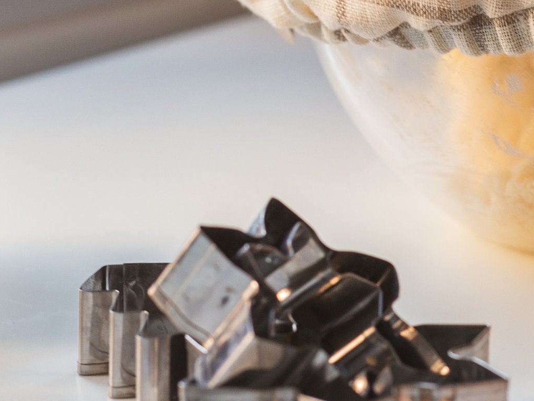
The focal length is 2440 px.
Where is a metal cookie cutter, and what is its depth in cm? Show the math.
Pixel: (127, 327)
Opposite edges: (116, 396), (138, 263)
Size in pixels = sqrt((138 - 116)^2 + (396 - 263)^2) = 135 px
True size ≈ 3.6 cm
Depth = focal length * true size / size in pixels = 2440 * 3.6 / 135 = 65.1 cm
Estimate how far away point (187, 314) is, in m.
0.628
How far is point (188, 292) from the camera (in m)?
0.627
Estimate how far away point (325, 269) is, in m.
0.641
